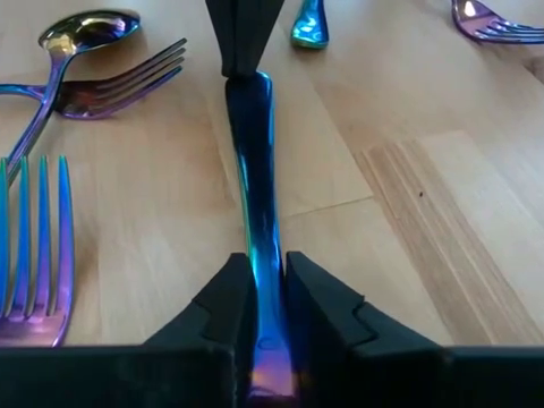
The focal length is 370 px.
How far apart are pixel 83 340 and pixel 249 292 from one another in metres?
0.048

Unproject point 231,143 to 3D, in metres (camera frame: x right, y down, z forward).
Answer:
(-0.014, -0.021, 0.127)

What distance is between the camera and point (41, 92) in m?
0.133

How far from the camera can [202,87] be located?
0.142m

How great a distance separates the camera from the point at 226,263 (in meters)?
0.096

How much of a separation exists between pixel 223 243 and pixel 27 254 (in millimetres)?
56

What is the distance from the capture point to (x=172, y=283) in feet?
0.326

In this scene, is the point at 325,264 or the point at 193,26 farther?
the point at 193,26

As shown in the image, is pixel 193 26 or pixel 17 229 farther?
pixel 193 26

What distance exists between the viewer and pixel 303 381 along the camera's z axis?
0.084 meters

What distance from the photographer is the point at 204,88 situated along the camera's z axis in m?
0.141

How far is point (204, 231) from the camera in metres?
0.108

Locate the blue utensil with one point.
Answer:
[254, 194]

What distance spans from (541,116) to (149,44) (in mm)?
155

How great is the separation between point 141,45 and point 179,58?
0.023m

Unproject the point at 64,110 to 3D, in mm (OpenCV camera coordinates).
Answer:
(-78, -35, 130)

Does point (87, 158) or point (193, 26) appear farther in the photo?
point (193, 26)

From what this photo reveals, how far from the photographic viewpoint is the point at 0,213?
0.101 m
